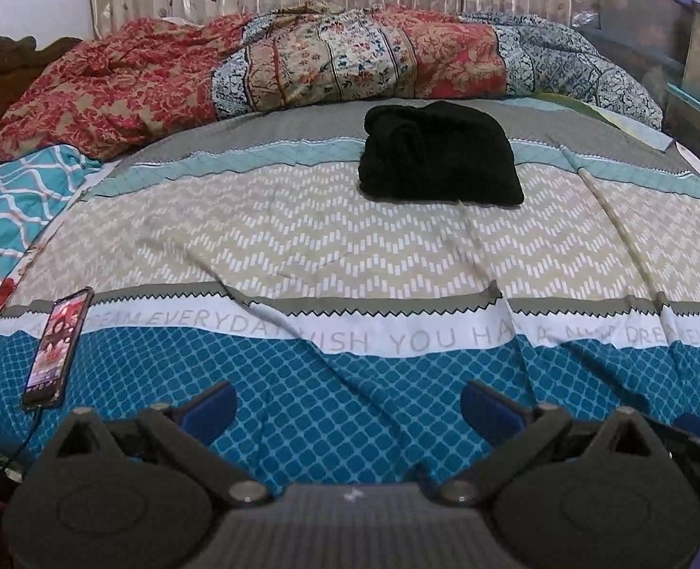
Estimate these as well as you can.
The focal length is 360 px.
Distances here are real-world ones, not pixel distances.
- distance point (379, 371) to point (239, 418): 10.6cm
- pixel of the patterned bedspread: (344, 259)
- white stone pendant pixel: Not in frame
